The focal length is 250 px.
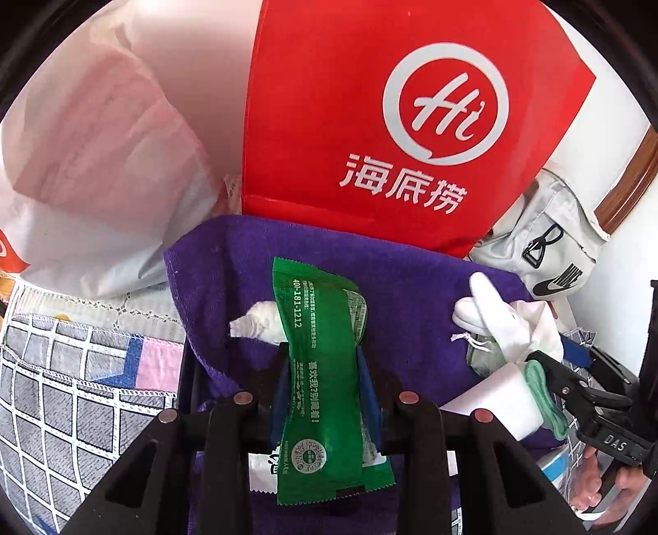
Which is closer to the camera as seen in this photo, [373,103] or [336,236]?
[373,103]

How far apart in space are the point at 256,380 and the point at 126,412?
118 mm

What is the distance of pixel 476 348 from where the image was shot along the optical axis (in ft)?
0.642

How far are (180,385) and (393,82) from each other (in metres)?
0.196

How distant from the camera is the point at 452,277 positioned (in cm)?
22.3

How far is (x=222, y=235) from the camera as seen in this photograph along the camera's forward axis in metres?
0.164

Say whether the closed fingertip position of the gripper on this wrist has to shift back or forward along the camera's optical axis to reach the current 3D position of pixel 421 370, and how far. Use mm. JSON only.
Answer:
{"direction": "forward", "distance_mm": 54}

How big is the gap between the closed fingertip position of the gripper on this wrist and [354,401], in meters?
0.033

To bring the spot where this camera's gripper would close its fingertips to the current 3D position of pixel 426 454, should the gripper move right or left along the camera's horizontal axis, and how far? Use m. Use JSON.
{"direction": "right", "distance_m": 0.027}

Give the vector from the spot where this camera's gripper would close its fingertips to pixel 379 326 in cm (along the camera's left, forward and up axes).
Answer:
(-4.3, 6.4, 0.3)

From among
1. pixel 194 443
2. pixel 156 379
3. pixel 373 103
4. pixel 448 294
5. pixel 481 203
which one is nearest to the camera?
pixel 194 443

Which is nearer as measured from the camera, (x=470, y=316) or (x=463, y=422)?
(x=463, y=422)

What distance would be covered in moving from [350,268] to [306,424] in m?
0.127

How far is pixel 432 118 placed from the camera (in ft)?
0.377

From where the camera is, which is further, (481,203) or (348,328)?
(481,203)

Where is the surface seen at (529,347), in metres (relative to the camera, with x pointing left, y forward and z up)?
(-0.164, 0.150, -0.050)

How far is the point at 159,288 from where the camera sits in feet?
0.542

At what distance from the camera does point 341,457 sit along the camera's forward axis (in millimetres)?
90

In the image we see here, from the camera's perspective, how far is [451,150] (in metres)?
0.133

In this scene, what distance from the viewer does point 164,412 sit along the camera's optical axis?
0.065 meters

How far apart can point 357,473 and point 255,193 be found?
0.181 metres

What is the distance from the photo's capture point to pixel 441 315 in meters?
0.216

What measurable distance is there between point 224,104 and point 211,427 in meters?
0.245

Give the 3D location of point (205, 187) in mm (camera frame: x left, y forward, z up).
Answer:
(87, 159, 72)

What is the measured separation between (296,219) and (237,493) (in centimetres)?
17.6

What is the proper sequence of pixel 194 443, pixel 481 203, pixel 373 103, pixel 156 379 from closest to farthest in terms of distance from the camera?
1. pixel 194 443
2. pixel 373 103
3. pixel 156 379
4. pixel 481 203

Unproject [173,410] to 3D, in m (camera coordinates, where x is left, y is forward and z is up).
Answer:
(0.051, 0.067, -0.042)
